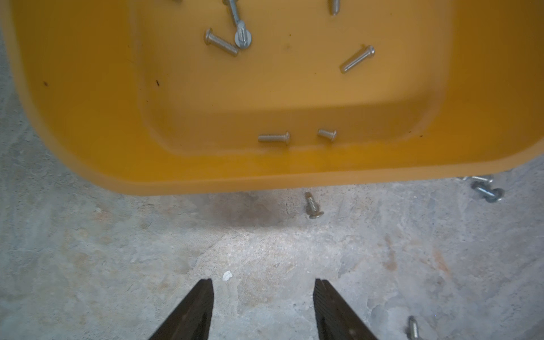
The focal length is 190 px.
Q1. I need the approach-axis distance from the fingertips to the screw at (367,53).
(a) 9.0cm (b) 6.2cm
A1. a

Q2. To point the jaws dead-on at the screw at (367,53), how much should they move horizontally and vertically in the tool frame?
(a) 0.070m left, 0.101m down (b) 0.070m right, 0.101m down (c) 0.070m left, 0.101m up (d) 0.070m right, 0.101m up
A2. d

